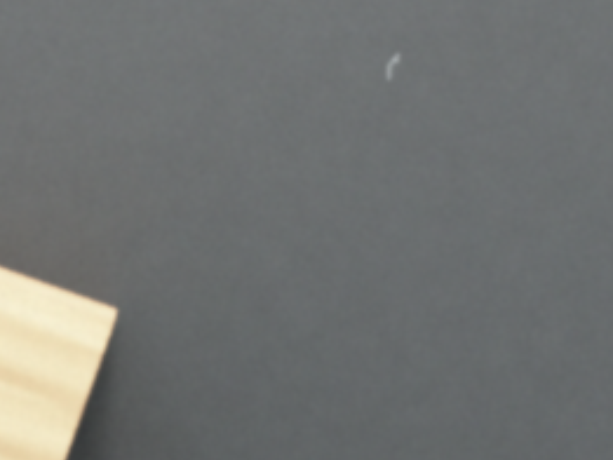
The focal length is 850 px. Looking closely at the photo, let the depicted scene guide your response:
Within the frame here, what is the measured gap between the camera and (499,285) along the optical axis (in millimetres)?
136

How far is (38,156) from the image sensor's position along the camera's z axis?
12.3 cm

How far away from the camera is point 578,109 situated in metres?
0.139

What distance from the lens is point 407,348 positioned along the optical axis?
5.24 inches

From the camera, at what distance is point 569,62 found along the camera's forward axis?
0.457 feet

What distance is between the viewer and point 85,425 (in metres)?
0.123

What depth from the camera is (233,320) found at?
0.420 ft
